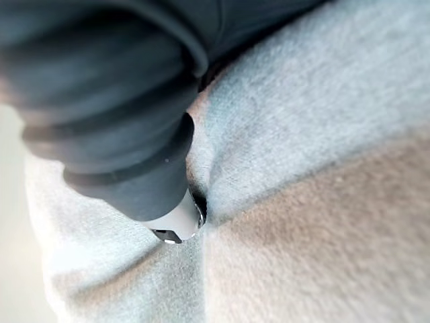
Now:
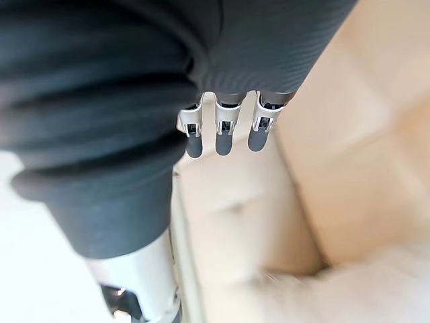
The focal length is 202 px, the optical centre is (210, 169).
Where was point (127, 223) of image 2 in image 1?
moved
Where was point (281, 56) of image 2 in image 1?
moved
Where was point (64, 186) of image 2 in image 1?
moved
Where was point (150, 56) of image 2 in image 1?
on the gripper
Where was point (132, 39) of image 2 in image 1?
on the gripper
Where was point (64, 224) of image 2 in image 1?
on the gripper
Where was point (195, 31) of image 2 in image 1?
on the gripper
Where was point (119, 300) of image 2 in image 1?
on the gripper
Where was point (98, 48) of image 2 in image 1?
on the gripper
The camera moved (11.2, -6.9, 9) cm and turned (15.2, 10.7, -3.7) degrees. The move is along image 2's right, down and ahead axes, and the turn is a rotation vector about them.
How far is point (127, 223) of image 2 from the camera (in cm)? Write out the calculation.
In image 1: it moved, so can't triangulate
Depth by eye ≈ 6.6 cm
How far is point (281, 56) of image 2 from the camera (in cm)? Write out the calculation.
In image 1: it moved, so can't triangulate
Depth by eye ≈ 7.2 cm
